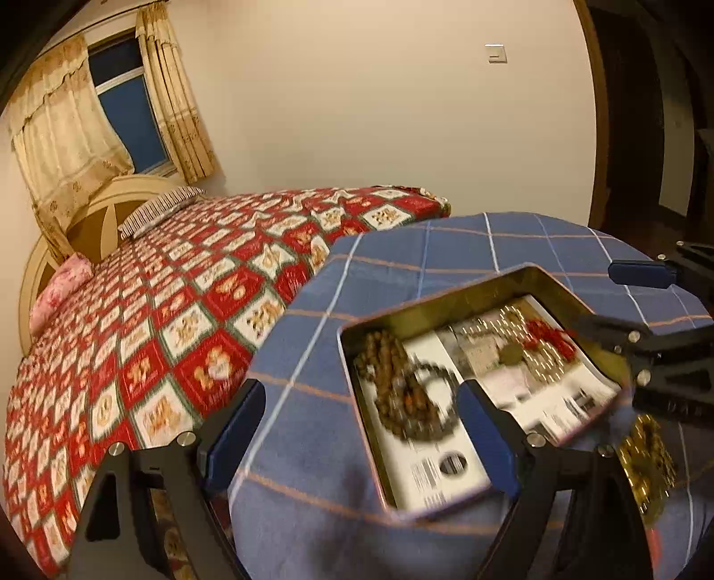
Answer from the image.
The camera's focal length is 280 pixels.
Query: Estimate the camera's range to the surface at x=407, y=482.
Result: 6.0 inches.
Query: Find the distance between the surface at x=155, y=392 and the camera.
Result: About 10.3 inches from the camera.
Query: What is the direct line distance between the surface at x=407, y=482 and the surface at x=176, y=115?
Result: Estimated: 93.6 inches.
Query: Compared with the surface at x=233, y=416, is the surface at x=307, y=163 farther from the camera?
Result: Yes
